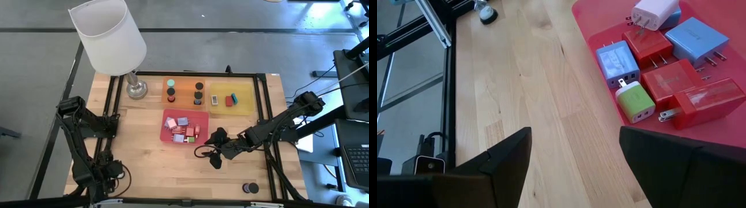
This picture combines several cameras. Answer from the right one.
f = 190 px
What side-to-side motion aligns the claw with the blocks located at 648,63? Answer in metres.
Right by 0.109 m

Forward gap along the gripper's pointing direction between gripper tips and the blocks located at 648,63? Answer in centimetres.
16.3 cm

